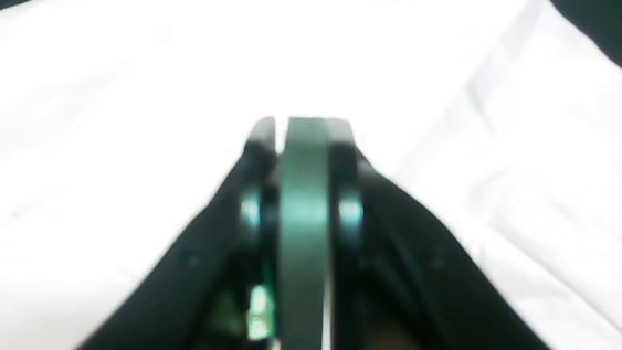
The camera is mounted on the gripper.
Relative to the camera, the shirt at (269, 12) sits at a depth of 191 mm.
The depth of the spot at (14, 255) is 172 mm.
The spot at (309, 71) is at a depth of 187 mm.
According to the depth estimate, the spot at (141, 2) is 189 mm from the camera.
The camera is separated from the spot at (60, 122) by 179 mm.
